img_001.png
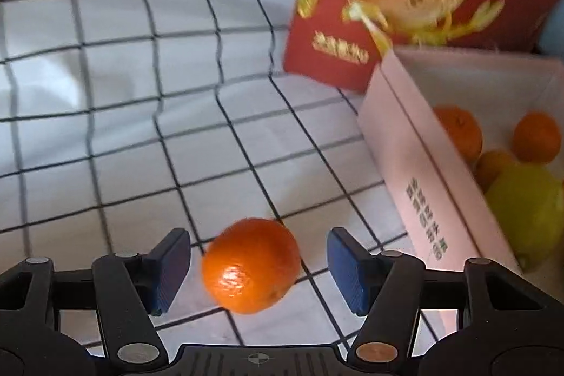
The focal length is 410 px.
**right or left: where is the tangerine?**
Right

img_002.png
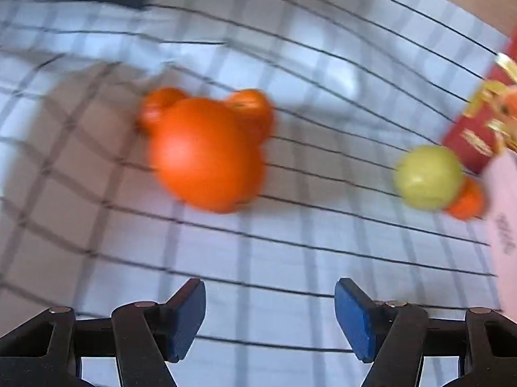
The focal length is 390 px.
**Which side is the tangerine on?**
Left

